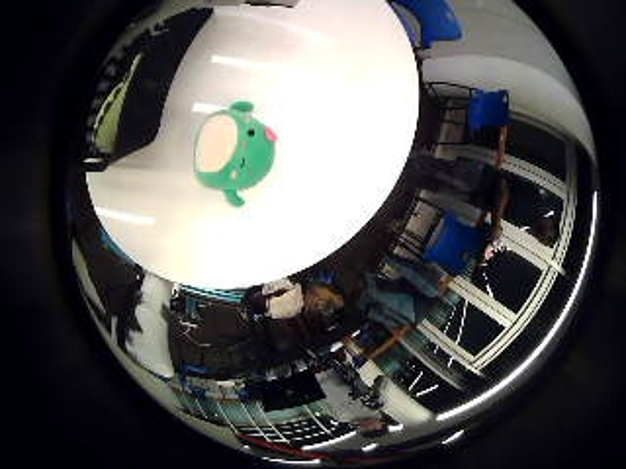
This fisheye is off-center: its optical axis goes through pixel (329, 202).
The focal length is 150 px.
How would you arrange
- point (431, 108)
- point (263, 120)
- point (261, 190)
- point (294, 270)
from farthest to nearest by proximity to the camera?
point (431, 108) → point (294, 270) → point (261, 190) → point (263, 120)

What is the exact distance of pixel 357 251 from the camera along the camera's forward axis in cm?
175.0

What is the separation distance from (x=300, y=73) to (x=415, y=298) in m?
1.576

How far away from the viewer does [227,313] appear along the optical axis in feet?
3.375

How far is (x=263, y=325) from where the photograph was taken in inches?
42.14

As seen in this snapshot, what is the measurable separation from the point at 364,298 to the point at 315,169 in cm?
146.8

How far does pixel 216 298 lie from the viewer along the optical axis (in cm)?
35.6

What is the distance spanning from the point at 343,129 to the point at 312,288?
1180 millimetres

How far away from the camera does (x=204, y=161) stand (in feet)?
0.478

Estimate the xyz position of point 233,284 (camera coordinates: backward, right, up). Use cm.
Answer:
(-31.5, -27.3, -22.9)

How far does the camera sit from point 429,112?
5.457ft

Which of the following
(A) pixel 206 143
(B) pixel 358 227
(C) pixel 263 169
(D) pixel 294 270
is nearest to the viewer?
(A) pixel 206 143

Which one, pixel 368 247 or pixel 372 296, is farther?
pixel 368 247

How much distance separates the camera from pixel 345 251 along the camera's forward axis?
163.6 cm

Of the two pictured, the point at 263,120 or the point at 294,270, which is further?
the point at 294,270

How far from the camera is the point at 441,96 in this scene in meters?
1.347

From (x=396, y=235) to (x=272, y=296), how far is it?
5.864 ft

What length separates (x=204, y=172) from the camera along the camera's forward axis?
0.496ft

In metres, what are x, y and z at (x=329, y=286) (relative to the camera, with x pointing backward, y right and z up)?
(-1.146, -0.035, -0.737)

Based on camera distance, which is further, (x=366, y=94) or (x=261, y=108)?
(x=366, y=94)

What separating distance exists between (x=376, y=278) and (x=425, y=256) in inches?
19.93

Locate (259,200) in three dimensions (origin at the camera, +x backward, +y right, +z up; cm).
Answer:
(-28.7, -15.6, 0.0)

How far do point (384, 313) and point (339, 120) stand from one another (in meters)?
1.576
